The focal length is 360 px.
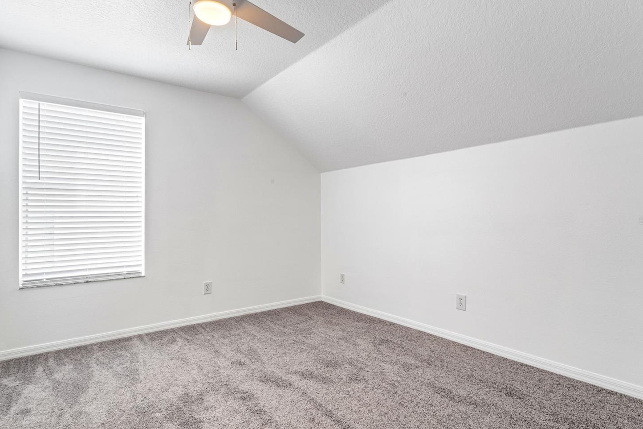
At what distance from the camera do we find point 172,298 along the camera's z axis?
339 cm

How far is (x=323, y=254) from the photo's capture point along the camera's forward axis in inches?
177

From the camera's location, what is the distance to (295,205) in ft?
14.0

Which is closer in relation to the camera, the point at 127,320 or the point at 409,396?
the point at 409,396

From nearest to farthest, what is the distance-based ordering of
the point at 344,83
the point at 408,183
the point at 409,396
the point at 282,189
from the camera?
the point at 409,396, the point at 344,83, the point at 408,183, the point at 282,189

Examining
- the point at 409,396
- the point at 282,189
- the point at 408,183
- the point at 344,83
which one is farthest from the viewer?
the point at 282,189

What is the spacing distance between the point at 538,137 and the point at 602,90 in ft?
1.65

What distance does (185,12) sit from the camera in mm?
2200

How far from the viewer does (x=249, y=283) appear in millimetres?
3889

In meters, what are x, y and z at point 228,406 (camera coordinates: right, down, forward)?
(-0.52, 1.07, 1.97)

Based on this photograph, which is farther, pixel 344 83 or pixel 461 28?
pixel 344 83

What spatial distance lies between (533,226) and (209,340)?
8.91ft

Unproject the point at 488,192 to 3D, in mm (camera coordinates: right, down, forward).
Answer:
(1325, -174, 2815)

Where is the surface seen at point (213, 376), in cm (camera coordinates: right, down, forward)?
(-72, 108, 236)

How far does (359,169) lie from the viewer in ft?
13.1

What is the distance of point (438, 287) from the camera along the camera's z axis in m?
3.15

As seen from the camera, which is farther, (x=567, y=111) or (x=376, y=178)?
(x=376, y=178)

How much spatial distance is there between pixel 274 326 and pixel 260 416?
5.08 ft

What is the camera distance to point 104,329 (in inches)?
120

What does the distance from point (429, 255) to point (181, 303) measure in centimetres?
241

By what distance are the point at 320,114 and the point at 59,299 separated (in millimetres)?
2742

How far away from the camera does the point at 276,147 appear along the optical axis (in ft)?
13.5

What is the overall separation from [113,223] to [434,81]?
9.41 feet
